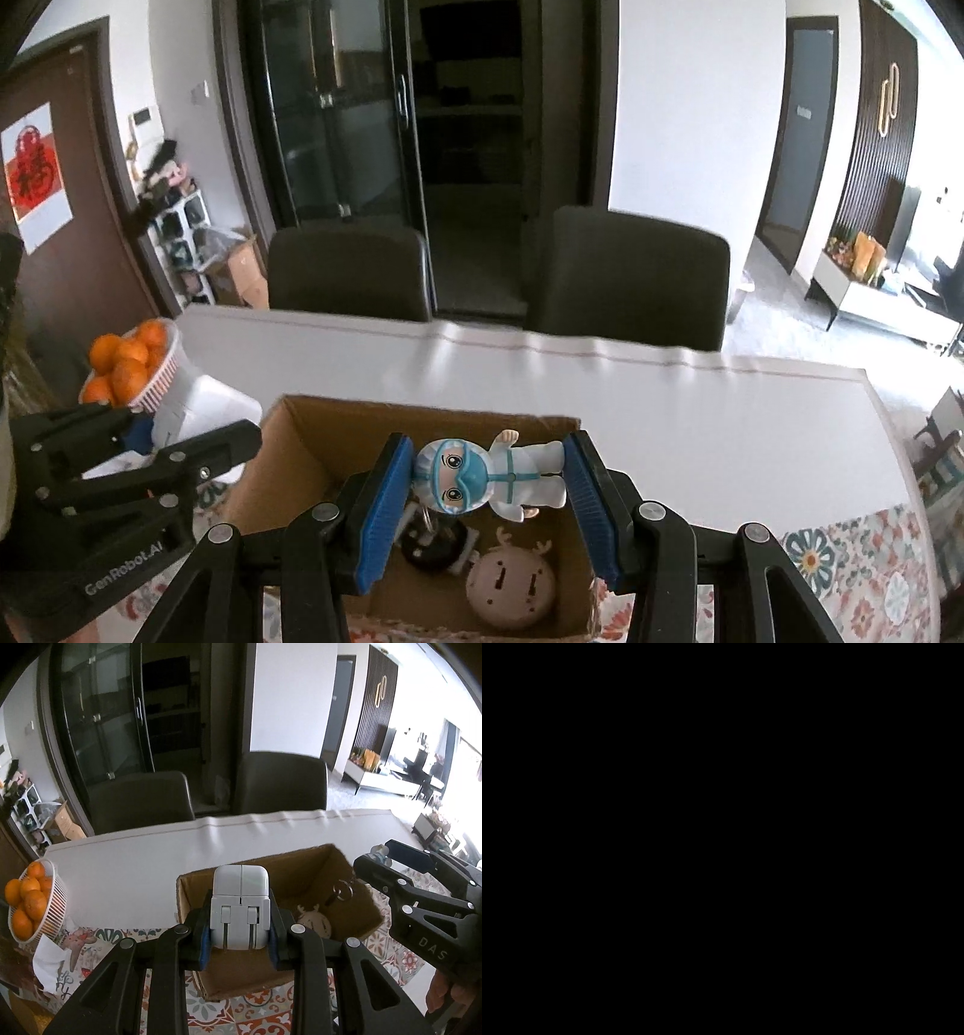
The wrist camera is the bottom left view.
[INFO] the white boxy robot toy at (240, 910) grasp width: 29mm
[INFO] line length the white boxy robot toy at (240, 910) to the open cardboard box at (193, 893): 174mm
